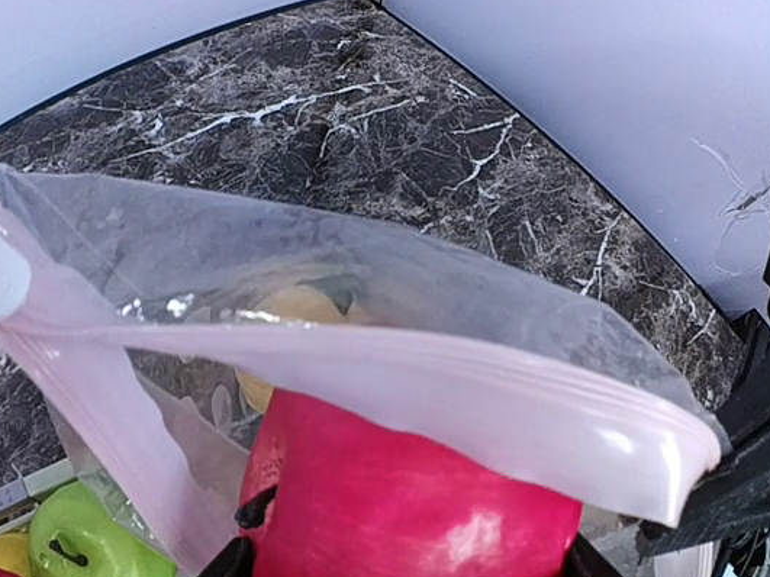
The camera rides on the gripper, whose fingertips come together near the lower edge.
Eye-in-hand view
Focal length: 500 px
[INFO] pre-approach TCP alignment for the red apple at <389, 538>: 0.00 m left; 0.03 m up
